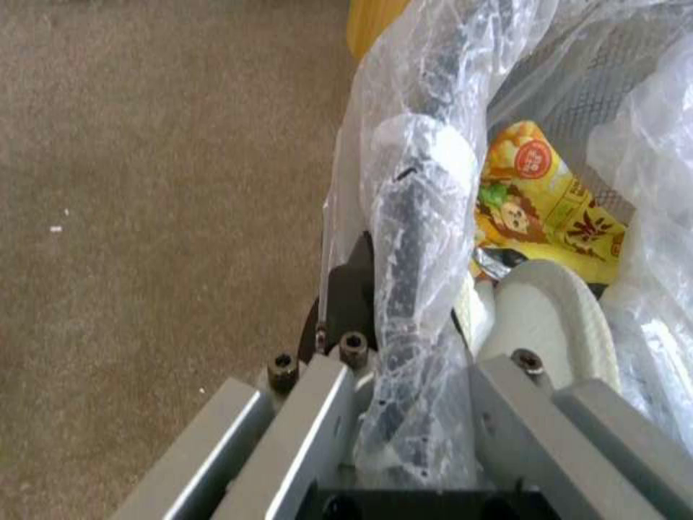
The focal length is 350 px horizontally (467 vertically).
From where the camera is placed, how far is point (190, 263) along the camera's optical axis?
50.5 cm

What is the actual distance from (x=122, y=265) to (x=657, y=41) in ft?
1.81

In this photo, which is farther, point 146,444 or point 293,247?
point 293,247

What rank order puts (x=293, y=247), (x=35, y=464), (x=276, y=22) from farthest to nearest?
(x=276, y=22) > (x=293, y=247) > (x=35, y=464)

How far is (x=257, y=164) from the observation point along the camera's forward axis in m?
0.63

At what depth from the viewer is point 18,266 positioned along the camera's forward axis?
448 mm

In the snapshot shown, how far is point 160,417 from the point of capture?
1.356 ft

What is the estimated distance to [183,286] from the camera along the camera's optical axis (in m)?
0.49

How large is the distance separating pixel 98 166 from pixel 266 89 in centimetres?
31.7

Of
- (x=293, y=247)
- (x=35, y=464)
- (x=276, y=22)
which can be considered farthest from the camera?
(x=276, y=22)

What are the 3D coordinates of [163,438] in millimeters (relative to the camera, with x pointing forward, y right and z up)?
(404, -210, -153)

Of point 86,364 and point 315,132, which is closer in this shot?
point 86,364

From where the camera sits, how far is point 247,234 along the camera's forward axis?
0.56m

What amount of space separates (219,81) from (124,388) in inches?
19.02

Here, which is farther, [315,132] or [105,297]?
[315,132]

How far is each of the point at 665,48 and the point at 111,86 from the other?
78.1cm

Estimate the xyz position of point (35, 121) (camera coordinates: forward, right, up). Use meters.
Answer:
(0.587, -0.521, 0.177)

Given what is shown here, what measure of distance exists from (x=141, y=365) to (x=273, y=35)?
60.1 cm

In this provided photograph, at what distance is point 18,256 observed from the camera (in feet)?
1.49

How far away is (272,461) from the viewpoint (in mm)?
69

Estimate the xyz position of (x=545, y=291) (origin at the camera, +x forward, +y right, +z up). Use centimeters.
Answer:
(15.9, 9.1, -1.0)

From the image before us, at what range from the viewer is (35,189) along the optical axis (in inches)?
20.71

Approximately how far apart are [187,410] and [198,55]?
0.55 metres
